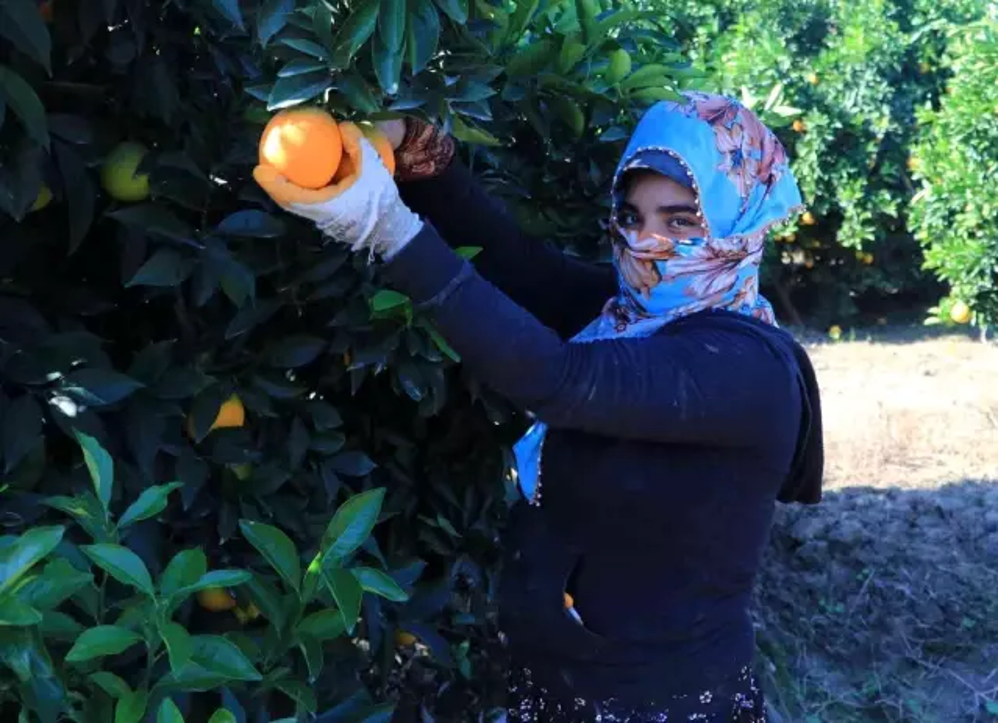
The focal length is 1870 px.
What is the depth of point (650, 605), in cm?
237.2
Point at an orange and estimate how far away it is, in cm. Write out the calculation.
Pixel: (303, 146)
Edges: (267, 124), (338, 167)
Span in pixels = sqrt((338 - 267)**2 + (167 - 124)**2) = 83 px
Real span ~ 8.1 cm
Depth = focal length * real span / span in pixels = 1870 * 8.1 / 83 = 182.5 cm
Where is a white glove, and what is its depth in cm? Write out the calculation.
Pixel: (350, 200)
Edges: (261, 164), (420, 228)
Span in pixels = sqrt((420 - 261)**2 + (228 - 164)**2) = 171 px
Real span ~ 17.6 cm
Depth = focal length * real span / span in pixels = 1870 * 17.6 / 171 = 192.5 cm
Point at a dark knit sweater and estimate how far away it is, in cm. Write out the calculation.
Pixel: (622, 456)
Edges: (458, 166), (730, 672)
Span in pixels = sqrt((730 - 458)**2 + (672 - 166)**2) = 574 px
Real span ~ 72.7 cm
Depth = focal length * real span / span in pixels = 1870 * 72.7 / 574 = 236.8 cm
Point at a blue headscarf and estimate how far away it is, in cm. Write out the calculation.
Pixel: (689, 264)
Edges: (536, 502), (755, 114)
Span in pixels = sqrt((755 - 536)**2 + (502 - 114)**2) = 446 px
Real span ~ 57.6 cm
Depth = focal length * real span / span in pixels = 1870 * 57.6 / 446 = 241.5 cm
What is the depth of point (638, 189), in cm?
242.7
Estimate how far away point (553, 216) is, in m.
2.769
